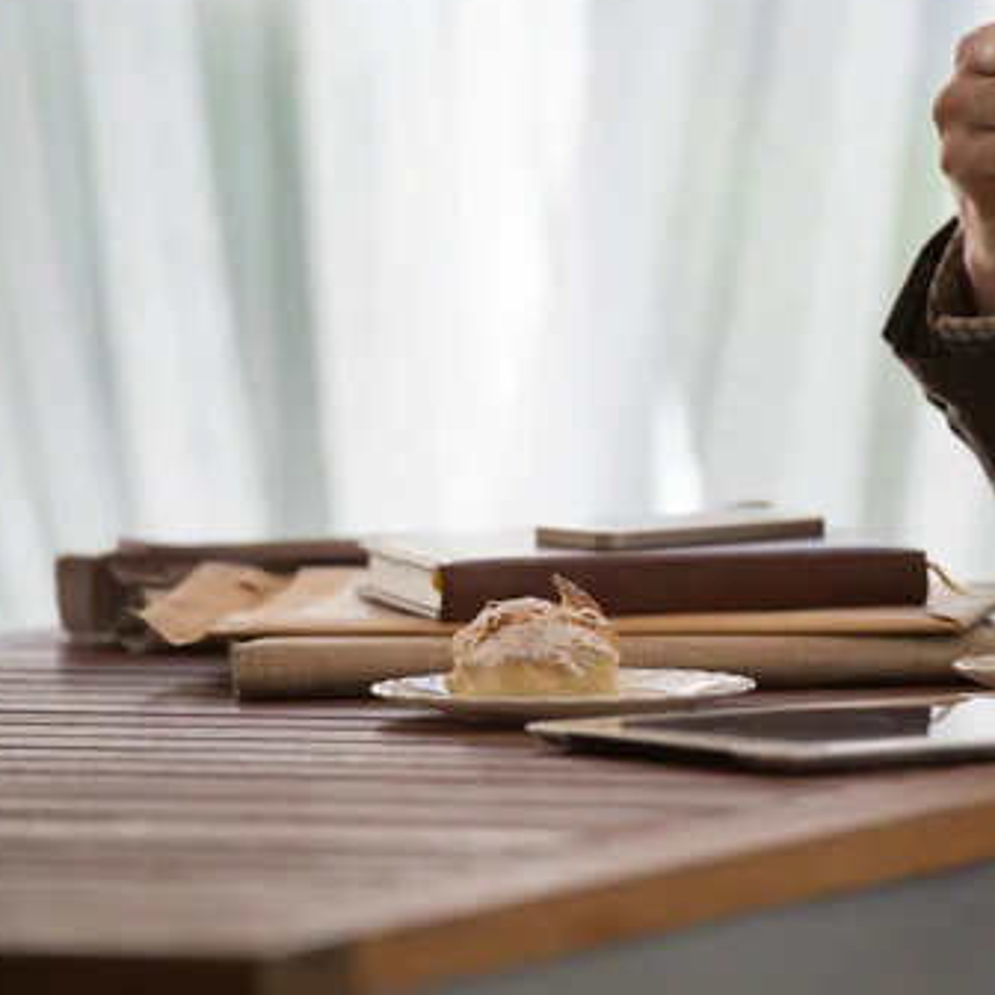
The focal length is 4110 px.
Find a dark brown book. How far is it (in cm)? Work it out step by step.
Location: (644, 575)
Endpoints: (371, 575), (928, 575)
Size in pixels = 928 - 371 = 557 px
Actual size: about 22.6 cm
Distance from the camera = focal length * actual size / size in pixels = 4110 * 22.6 / 557 = 166.8 cm
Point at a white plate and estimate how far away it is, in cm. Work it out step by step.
Location: (570, 706)
Endpoints: (380, 697), (756, 685)
Size in pixels = sqrt((756 - 380)^2 + (697 - 685)^2) = 376 px
Actual size: about 14.0 cm
Distance from the camera = focal length * actual size / size in pixels = 4110 * 14.0 / 376 = 153.0 cm
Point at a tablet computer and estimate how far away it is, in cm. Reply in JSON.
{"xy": [910, 732], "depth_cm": 138.8}
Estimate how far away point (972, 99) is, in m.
1.70
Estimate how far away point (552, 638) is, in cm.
150.8
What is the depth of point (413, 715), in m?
1.53
